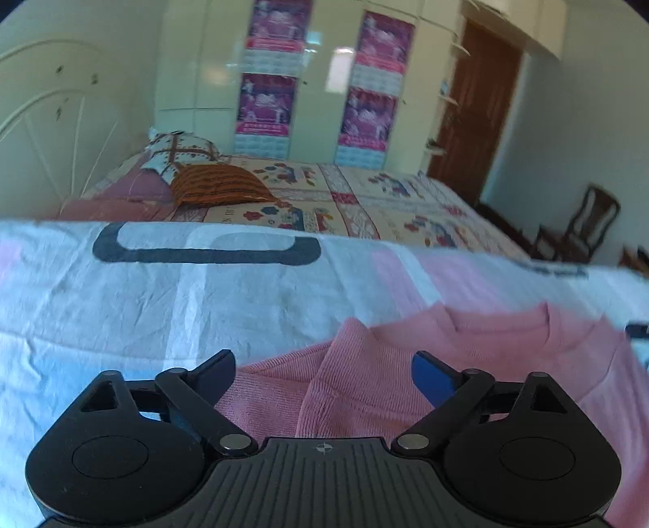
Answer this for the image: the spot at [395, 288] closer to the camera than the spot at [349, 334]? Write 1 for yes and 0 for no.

0

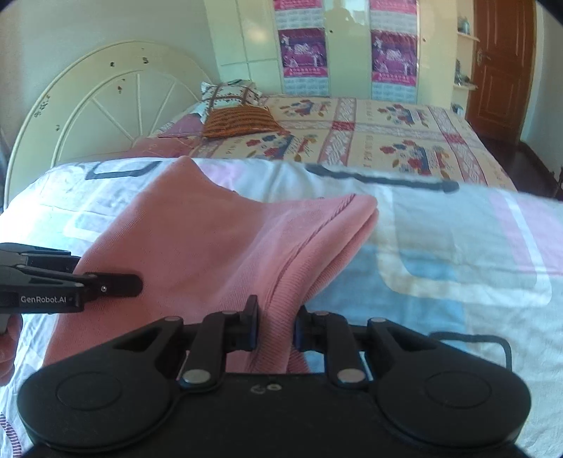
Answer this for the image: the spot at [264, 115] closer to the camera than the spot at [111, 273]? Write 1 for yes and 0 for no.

0

